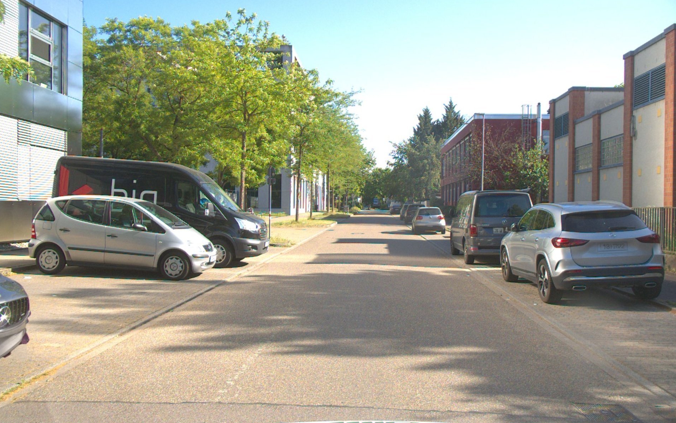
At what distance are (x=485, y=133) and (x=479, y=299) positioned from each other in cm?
4075

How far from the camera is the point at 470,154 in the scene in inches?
1849

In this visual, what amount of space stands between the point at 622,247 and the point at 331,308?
4.62m

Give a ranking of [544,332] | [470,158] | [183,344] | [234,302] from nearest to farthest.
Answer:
[183,344]
[544,332]
[234,302]
[470,158]

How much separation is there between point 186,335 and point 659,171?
51.1ft

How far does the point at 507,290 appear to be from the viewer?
10.9 meters

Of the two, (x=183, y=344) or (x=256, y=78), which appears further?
(x=256, y=78)

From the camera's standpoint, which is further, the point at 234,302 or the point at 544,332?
the point at 234,302

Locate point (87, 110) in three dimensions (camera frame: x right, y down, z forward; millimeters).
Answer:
(-13168, -5065, 30193)

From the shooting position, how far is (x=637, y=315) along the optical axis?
26.9ft

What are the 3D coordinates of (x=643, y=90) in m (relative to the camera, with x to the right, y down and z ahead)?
(9.87, -3.73, 18.41)

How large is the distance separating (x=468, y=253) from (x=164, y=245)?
8.39 m

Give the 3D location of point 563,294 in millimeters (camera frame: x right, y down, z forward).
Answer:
(3862, 1356, 9772)

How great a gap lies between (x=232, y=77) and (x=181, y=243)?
11.7 meters

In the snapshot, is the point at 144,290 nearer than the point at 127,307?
No

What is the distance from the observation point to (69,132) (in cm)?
1916

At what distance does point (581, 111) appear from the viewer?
2423 centimetres

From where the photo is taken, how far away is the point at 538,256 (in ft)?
33.0

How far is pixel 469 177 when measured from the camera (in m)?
52.2

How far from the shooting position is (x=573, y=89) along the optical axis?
2430 centimetres

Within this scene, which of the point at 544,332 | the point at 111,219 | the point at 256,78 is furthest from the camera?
the point at 256,78

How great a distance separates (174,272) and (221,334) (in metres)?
5.26

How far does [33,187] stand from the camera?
17041mm
